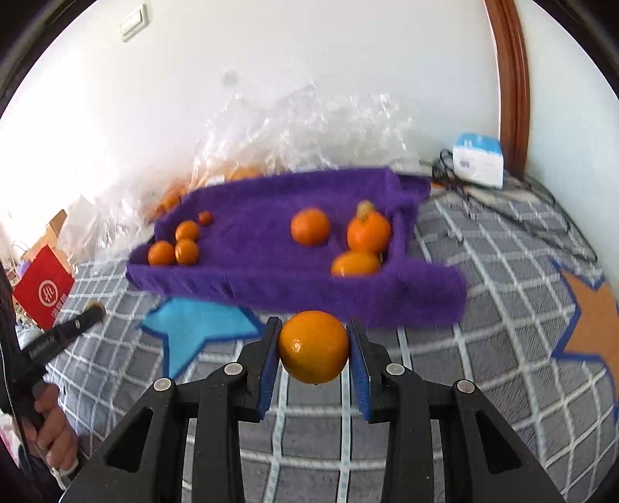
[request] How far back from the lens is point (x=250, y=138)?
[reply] about 40.4 cm
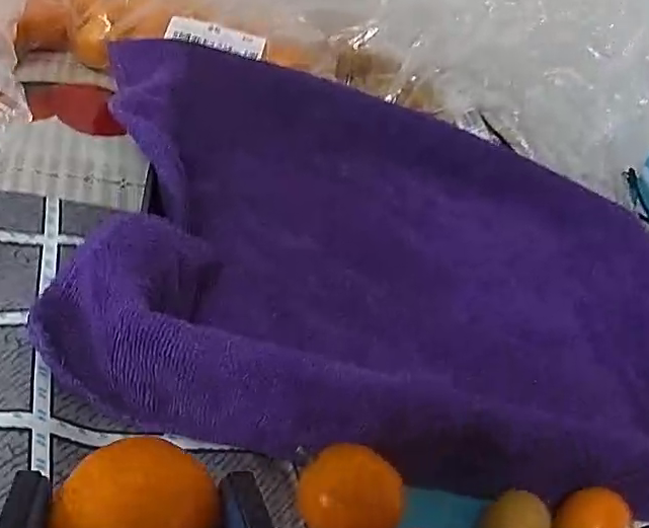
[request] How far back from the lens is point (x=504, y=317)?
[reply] about 30.0 cm
